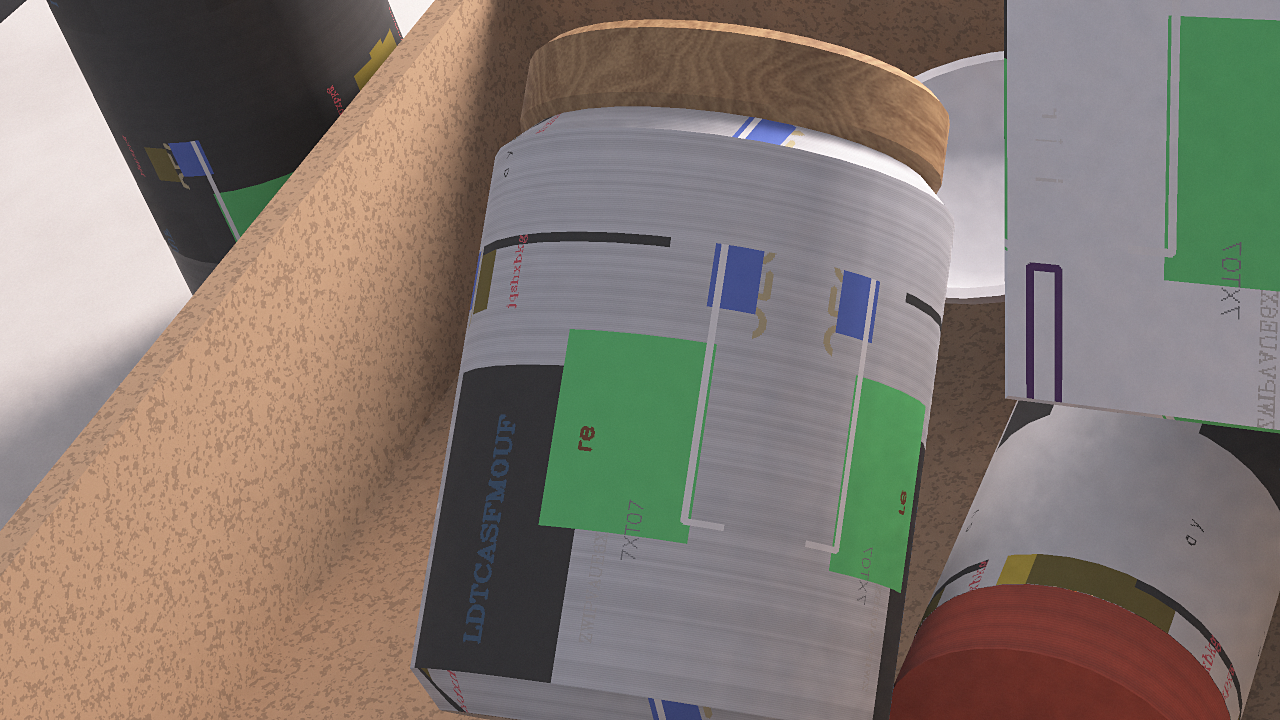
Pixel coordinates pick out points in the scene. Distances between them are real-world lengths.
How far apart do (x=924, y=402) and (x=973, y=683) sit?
47 millimetres

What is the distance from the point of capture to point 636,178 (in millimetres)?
391

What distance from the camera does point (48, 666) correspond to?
1.580 feet

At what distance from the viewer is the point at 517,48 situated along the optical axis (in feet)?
2.062

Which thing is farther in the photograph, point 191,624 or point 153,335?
point 153,335

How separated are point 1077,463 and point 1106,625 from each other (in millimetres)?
38

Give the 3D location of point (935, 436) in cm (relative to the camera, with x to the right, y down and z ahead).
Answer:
(6.4, 1.7, 53.6)

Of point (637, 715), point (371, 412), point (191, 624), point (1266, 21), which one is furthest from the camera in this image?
point (371, 412)

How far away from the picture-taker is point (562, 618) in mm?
379

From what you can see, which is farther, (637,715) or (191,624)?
(191,624)

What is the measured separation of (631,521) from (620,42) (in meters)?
0.080

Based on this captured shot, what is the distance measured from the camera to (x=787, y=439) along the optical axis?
0.384 m

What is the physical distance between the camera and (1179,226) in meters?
0.357

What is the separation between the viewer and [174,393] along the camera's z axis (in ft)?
1.682

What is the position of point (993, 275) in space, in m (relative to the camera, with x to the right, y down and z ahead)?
(0.074, -0.018, 0.513)

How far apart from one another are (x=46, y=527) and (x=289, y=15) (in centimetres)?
15.1

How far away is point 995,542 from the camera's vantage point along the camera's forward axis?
0.422 m

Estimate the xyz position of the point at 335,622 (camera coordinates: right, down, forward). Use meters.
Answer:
(-0.067, 0.058, 0.545)

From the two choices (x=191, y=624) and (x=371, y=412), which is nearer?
(x=191, y=624)

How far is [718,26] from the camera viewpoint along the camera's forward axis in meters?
0.397

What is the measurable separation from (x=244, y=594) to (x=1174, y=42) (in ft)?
0.868

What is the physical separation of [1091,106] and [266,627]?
25.5cm

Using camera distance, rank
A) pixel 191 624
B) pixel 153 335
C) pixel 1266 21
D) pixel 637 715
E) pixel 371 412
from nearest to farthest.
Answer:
pixel 1266 21 < pixel 637 715 < pixel 191 624 < pixel 371 412 < pixel 153 335
